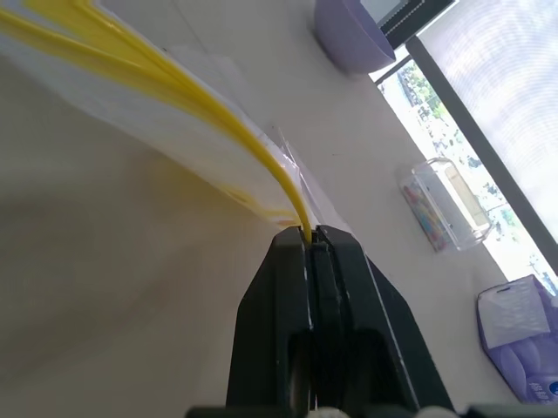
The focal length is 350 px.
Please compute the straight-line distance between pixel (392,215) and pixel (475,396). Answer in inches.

Around 6.9 in.

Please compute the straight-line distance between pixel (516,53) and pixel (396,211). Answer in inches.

Around 25.2 in.

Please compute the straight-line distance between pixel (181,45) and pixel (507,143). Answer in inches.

Around 31.8 in.

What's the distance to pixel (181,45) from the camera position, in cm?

Its depth is about 22.7 cm.

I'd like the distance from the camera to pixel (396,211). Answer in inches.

Around 14.5 in.

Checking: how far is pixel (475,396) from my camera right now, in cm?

29.1 cm.

